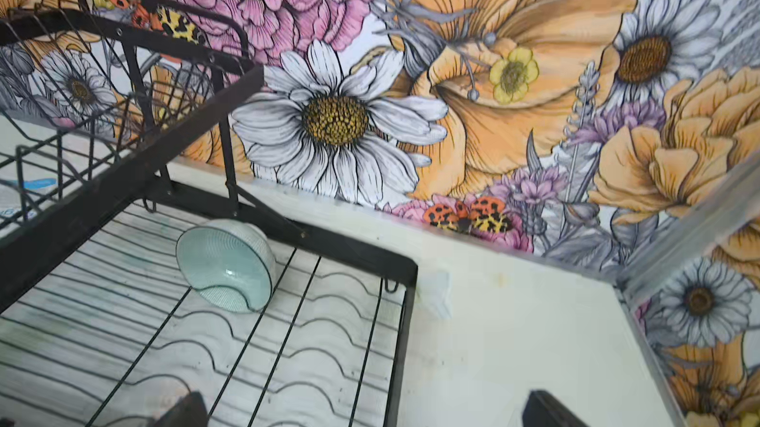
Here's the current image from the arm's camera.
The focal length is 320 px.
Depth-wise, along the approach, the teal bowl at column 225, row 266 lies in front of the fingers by 10.4 inches.
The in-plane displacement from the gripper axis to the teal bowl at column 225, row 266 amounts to 6.5 inches left and 5.0 inches down.
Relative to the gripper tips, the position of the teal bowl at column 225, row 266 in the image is higher.
